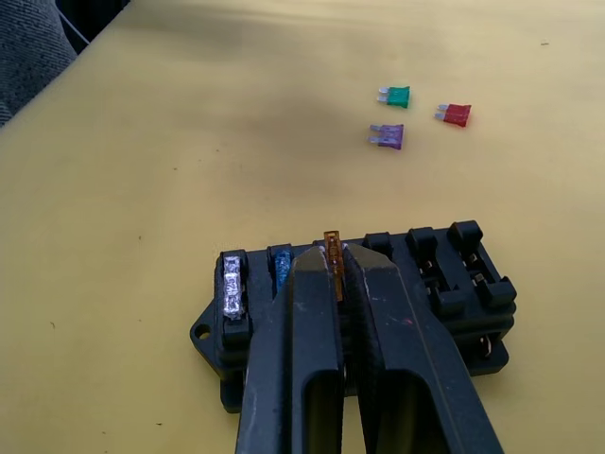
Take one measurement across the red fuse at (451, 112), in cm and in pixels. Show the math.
Real span ≈ 1.8 cm
Endpoints: (439, 109), (467, 116)
Span in the image = √((467 − 439)² + (116 − 109)²) = 29 px
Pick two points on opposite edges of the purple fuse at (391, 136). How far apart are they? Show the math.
Real span ≈ 1.7 cm
Endpoints: (371, 136), (403, 136)
Span in the image = 403 − 371 = 32 px
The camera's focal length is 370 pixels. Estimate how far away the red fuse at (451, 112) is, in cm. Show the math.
Distance from the camera = focal length × real span ÷ span in the image = 370 × 1.8 ÷ 29 = 23.0 cm
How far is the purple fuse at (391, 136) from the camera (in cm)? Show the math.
Distance from the camera = focal length × real span ÷ span in the image = 370 × 1.7 ÷ 32 = 19.7 cm
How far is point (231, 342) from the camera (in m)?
0.105
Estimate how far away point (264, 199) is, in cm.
17.7
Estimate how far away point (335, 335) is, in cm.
6.3
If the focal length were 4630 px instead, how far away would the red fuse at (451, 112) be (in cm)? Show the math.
Distance from the camera = focal length × real span ÷ span in the image = 4630 × 1.8 ÷ 29 = 287.4 cm
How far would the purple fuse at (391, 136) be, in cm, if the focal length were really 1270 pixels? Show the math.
Distance from the camera = focal length × real span ÷ span in the image = 1270 × 1.7 ÷ 32 = 67.5 cm
